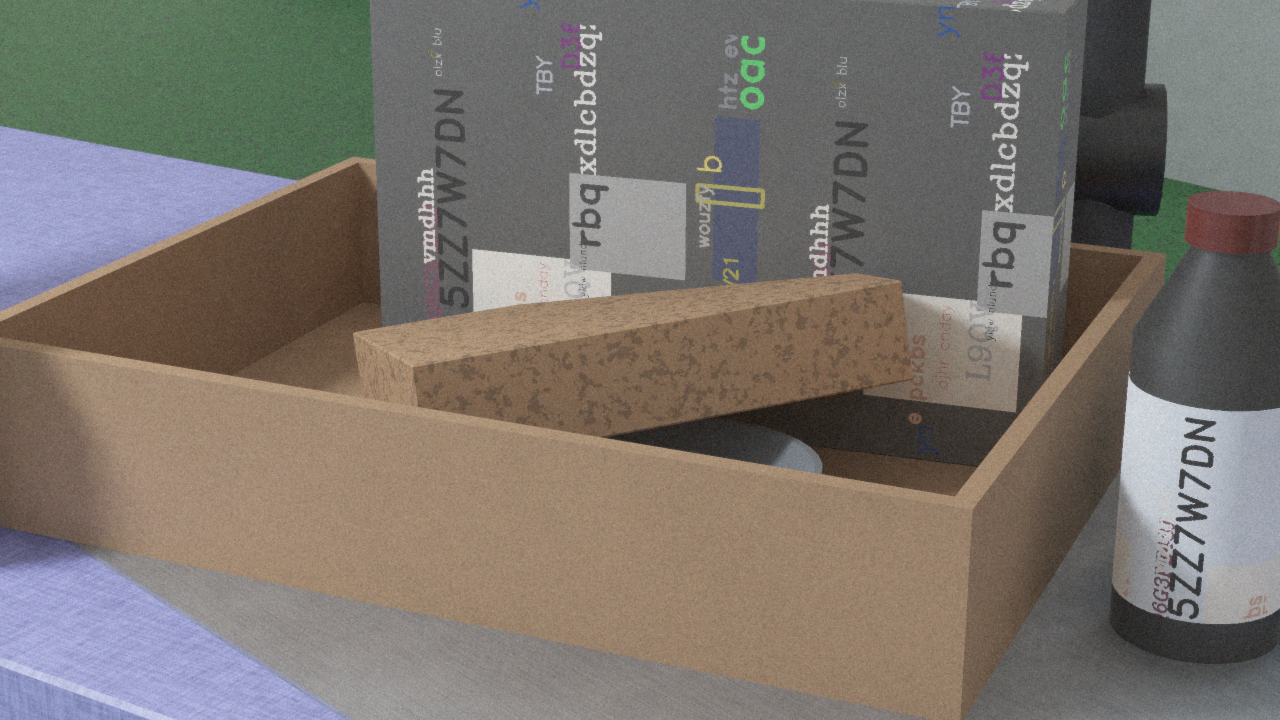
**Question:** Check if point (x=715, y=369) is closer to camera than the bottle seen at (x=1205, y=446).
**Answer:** No

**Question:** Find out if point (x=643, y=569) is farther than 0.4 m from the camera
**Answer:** Yes

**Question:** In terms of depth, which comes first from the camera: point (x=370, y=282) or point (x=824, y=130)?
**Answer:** Point (x=824, y=130)

